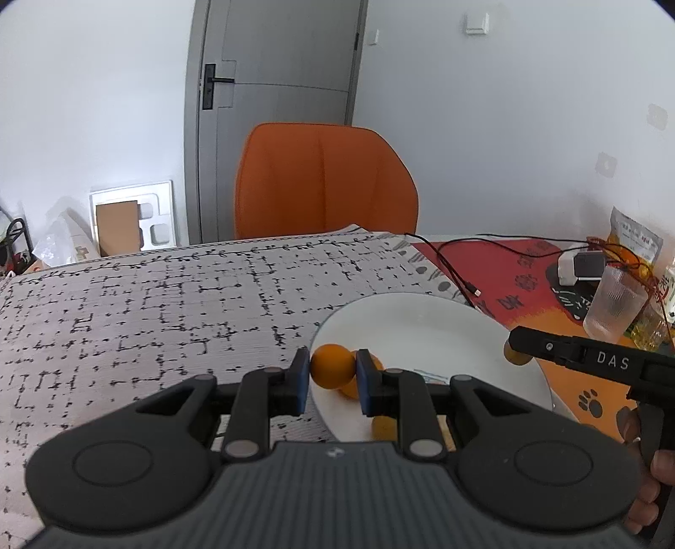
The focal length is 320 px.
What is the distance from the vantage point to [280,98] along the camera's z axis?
1.374 metres

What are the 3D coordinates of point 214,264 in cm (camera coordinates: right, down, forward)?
(-15.5, -2.2, 38.6)

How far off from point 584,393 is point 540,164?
0.676 meters

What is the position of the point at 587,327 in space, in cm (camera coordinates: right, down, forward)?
(38.5, 6.9, 36.2)

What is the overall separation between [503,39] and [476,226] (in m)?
0.648

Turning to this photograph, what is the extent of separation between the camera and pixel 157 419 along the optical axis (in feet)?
0.207

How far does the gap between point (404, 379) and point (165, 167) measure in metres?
1.620

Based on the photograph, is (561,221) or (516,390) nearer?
(516,390)

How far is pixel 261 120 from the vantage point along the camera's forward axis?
139.9cm

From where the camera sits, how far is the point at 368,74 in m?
1.346

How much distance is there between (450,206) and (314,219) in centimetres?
57.6

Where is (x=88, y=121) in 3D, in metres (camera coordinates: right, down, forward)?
(-1.190, -0.774, 1.013)

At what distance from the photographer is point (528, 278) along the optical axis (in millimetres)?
481

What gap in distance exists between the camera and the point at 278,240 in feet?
1.548

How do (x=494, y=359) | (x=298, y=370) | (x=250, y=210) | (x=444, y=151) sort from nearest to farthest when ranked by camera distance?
(x=298, y=370) → (x=494, y=359) → (x=250, y=210) → (x=444, y=151)

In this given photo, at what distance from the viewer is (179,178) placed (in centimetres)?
138.8

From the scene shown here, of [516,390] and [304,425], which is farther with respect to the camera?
[516,390]

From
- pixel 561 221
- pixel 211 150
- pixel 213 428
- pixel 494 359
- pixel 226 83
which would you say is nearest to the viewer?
pixel 213 428

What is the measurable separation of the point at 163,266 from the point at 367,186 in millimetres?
555

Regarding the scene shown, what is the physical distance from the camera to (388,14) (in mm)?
1085

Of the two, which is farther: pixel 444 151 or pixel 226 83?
pixel 226 83

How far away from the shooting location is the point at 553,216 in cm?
68.1

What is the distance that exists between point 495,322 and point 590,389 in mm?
169
